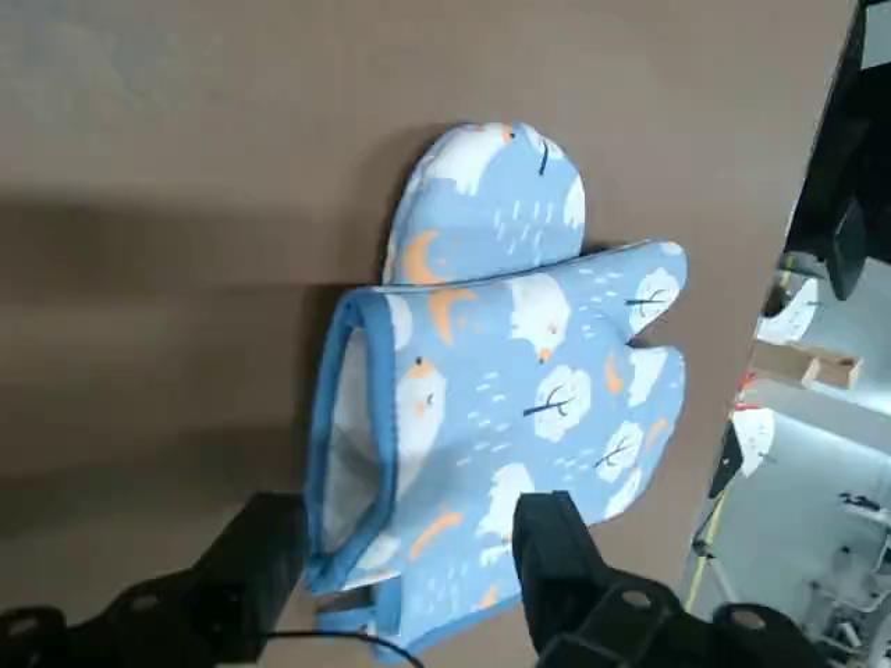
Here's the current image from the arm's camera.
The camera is 19.5 centimeters above the tabletop.
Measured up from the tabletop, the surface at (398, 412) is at 4.8 centimeters.
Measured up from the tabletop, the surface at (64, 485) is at 0.0 centimeters.
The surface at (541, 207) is 2.0 centimeters above the tabletop.
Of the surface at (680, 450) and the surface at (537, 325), the surface at (537, 325) is higher.
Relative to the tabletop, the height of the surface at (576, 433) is 3.7 centimeters.
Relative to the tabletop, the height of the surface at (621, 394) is 3.2 centimeters.
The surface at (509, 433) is 4.2 centimeters above the tabletop.
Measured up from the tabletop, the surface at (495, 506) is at 4.2 centimeters.
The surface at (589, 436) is 3.7 centimeters above the tabletop.
